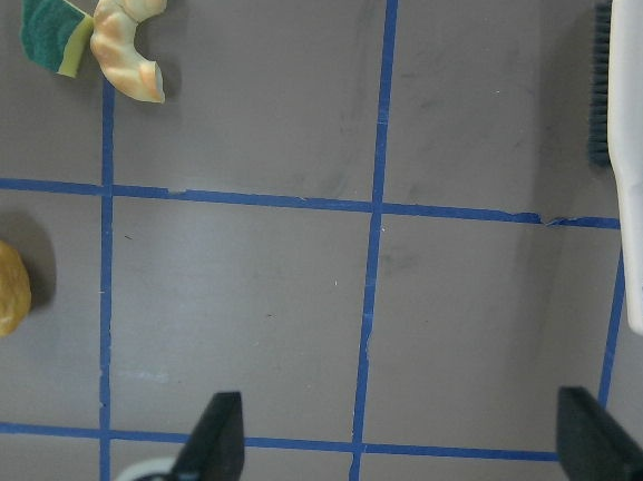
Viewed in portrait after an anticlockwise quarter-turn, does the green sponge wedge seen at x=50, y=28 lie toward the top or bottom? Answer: bottom
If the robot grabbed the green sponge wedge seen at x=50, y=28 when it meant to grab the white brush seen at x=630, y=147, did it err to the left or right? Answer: left
